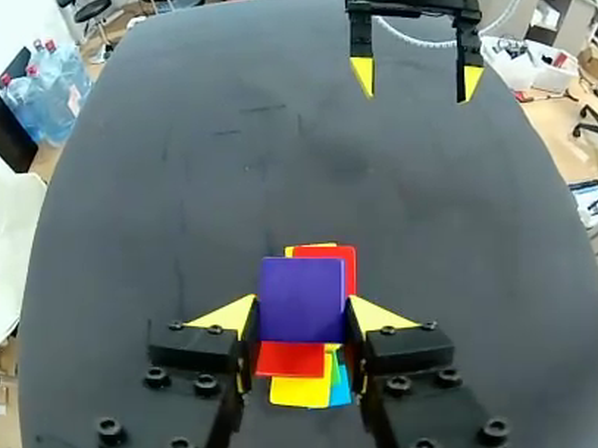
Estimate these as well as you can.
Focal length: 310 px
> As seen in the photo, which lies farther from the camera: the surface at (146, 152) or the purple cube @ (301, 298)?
The surface at (146, 152) is the more distant one.
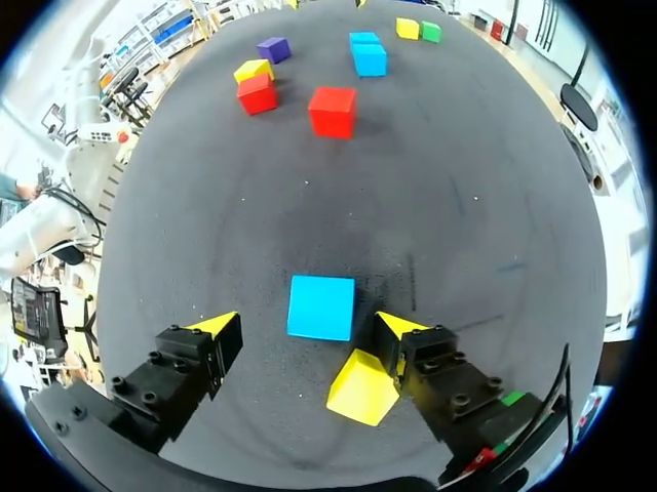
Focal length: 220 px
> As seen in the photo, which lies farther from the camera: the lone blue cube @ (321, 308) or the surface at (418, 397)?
The lone blue cube @ (321, 308) is the more distant one.
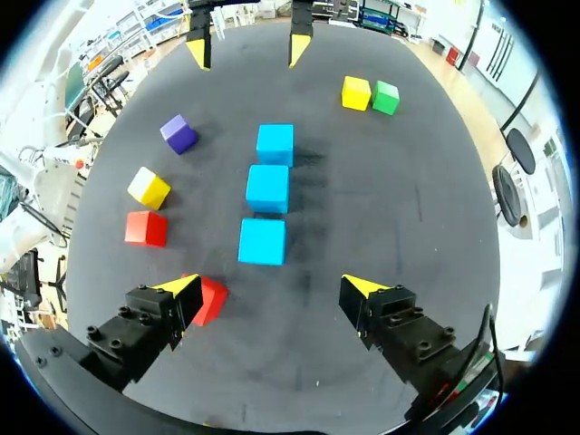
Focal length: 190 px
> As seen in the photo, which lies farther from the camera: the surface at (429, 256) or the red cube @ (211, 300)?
The surface at (429, 256) is the more distant one.
